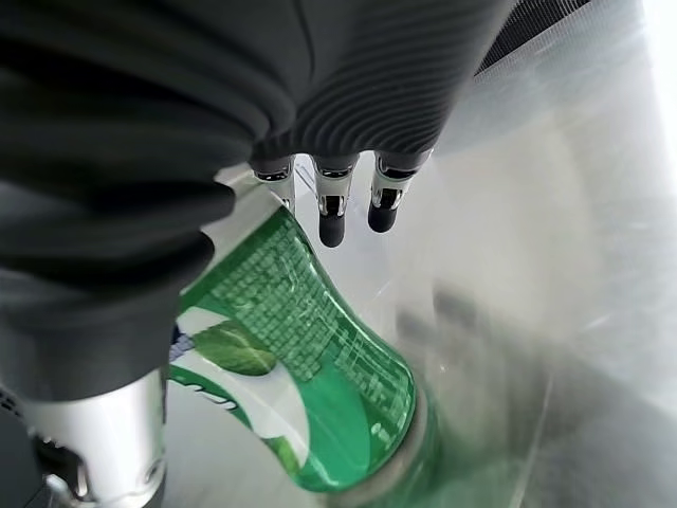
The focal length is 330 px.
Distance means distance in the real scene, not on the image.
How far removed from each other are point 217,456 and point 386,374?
13.9cm

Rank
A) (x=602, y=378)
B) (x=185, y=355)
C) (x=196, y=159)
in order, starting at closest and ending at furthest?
(x=196, y=159) → (x=185, y=355) → (x=602, y=378)

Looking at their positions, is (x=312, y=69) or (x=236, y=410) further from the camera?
(x=236, y=410)

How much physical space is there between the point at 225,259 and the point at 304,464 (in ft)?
0.227

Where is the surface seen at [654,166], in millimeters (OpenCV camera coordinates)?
(180, -57, 179)

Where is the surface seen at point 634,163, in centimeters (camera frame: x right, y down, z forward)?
(17.6, -6.1, 18.7)

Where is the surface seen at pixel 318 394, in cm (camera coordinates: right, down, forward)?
(-0.1, 4.0, 10.8)

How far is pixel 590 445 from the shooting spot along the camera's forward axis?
13.2 centimetres

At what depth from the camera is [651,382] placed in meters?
0.132

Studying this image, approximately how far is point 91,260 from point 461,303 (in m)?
0.185

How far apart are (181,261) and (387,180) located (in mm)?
99

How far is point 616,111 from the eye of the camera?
0.216m

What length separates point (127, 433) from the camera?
0.213 ft

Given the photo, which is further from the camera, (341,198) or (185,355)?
(341,198)

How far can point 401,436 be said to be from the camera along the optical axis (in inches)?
4.85

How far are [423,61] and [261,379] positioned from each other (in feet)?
0.294

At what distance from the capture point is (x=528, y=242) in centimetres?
19.4

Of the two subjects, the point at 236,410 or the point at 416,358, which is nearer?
the point at 236,410

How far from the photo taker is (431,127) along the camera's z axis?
3.52 inches

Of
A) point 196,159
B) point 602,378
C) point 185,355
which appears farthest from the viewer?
point 602,378

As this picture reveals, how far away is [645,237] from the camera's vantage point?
0.526ft

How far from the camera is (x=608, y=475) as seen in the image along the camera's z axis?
0.126 m
